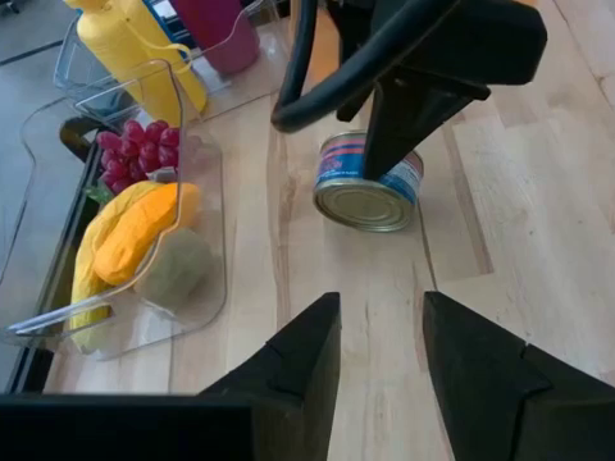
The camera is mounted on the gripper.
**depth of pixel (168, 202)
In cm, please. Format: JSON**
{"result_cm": 39.6}

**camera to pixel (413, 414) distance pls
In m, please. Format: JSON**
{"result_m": 0.269}

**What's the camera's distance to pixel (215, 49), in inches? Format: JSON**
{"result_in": 20.5}

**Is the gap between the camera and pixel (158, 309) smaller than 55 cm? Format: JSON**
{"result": true}

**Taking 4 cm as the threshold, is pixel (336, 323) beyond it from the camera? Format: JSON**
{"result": true}

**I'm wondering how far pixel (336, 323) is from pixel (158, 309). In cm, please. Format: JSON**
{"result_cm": 31.5}

